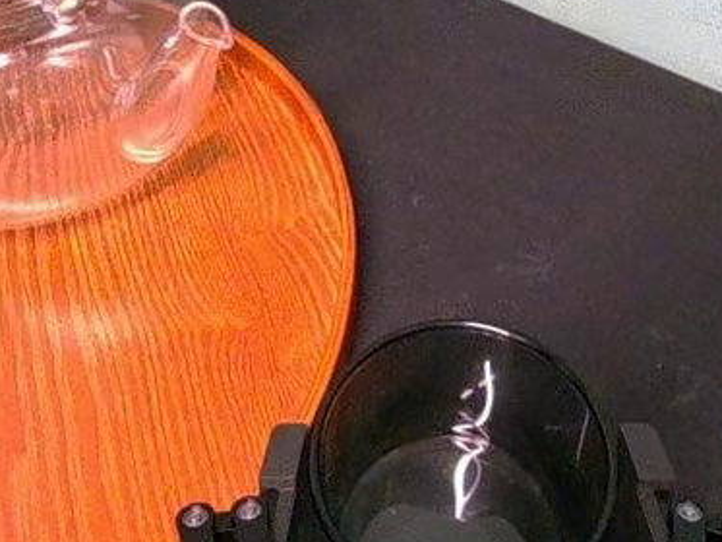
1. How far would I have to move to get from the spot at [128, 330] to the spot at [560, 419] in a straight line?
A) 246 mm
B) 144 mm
B) 144 mm
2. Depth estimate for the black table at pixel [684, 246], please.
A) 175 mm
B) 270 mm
B) 270 mm
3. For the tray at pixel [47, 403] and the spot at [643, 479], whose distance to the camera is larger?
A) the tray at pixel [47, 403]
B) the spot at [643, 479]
A) the tray at pixel [47, 403]
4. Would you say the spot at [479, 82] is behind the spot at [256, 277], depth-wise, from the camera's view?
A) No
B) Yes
B) Yes
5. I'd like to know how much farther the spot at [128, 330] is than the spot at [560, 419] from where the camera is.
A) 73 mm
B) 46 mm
A) 73 mm
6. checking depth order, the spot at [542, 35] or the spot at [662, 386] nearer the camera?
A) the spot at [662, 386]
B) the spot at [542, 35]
A) the spot at [662, 386]
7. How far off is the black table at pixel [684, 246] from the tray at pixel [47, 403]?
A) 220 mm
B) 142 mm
A) 220 mm
